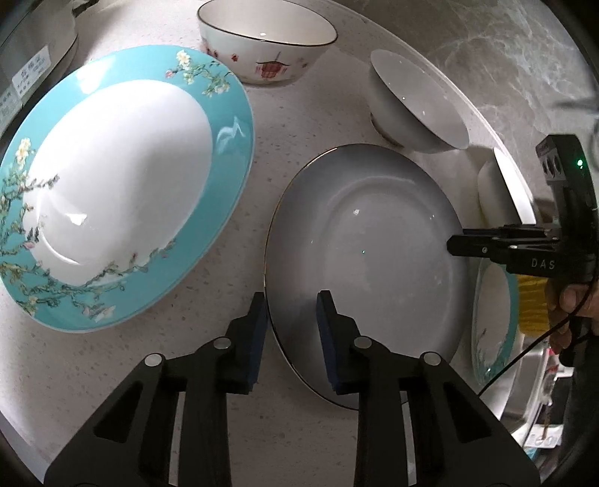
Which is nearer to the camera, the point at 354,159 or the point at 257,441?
the point at 257,441

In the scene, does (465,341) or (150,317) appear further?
(465,341)

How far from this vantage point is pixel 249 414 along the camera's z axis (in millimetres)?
104

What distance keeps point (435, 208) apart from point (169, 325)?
0.742 ft

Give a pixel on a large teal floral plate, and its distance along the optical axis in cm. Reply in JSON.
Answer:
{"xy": [112, 180], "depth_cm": 11.0}

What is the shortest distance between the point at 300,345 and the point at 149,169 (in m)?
0.138

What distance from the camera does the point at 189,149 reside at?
126 millimetres

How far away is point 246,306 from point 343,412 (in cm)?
9.9

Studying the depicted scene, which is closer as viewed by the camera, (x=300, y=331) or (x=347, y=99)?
(x=300, y=331)

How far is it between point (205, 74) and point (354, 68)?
7.58 inches

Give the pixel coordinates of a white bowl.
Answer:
(416,100)

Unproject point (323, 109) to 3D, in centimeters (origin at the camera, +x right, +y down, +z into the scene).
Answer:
(2.6, -12.0, 18.4)

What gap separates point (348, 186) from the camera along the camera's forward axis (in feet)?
0.529

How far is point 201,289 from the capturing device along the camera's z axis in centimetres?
11.1

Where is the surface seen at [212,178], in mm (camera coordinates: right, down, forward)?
(-47, -37, 123)

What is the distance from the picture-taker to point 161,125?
126 mm

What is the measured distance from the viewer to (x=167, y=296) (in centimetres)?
10.4

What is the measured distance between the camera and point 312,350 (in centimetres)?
12.1

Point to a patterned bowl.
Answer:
(265,45)

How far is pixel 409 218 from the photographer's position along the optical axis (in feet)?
0.594
